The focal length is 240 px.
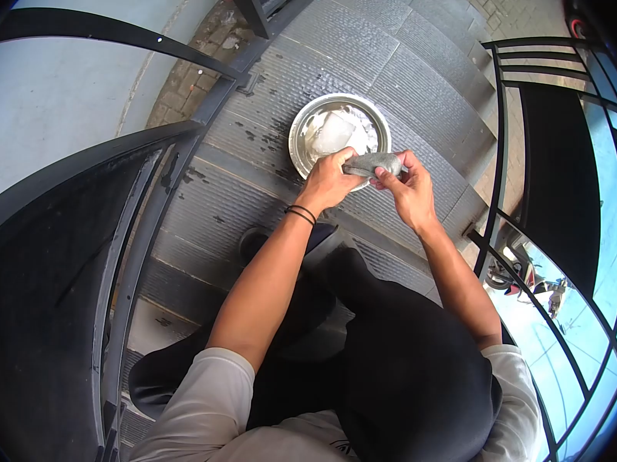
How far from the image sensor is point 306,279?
47.9cm

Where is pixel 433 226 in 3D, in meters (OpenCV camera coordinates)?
(0.182, -0.008, 0.312)

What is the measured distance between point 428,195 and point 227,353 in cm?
33.7

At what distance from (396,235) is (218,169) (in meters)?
0.54

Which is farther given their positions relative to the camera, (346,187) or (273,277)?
(346,187)

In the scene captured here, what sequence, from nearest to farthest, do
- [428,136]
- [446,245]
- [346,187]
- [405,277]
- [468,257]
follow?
1. [446,245]
2. [346,187]
3. [405,277]
4. [428,136]
5. [468,257]

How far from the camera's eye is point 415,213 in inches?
12.27

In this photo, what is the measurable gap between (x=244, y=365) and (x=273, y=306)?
89 millimetres

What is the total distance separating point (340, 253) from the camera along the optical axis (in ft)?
1.50

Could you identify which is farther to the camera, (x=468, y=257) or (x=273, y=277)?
(x=468, y=257)

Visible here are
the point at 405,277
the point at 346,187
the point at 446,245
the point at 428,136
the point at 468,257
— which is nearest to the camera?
the point at 446,245

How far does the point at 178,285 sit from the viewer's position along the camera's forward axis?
514 millimetres

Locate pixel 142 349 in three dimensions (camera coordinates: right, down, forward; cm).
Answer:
(-49.0, 35.4, 51.5)

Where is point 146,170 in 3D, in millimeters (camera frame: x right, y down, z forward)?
(-209, -80, 249)

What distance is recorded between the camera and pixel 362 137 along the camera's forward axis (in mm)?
538

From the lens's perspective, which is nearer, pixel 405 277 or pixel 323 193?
pixel 323 193

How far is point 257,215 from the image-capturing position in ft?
1.61

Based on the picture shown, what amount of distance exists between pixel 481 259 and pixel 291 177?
2.106 ft

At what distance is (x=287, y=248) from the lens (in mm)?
327

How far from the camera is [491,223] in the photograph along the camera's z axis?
2.015 feet

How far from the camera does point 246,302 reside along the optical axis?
28.7cm

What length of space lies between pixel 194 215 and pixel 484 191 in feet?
6.88

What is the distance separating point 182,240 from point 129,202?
0.931 ft
